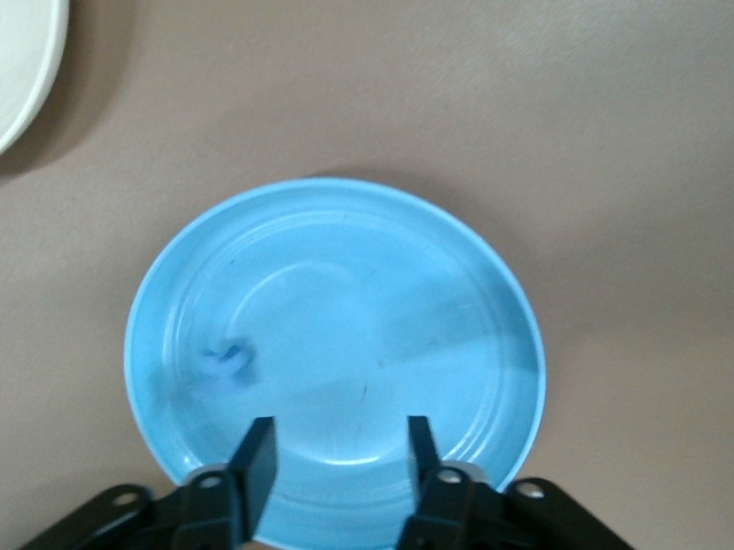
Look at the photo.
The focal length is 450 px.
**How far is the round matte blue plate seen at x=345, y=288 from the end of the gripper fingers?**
It's 7.4 cm.

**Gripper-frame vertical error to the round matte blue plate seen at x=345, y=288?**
Shift 4.8 cm up.

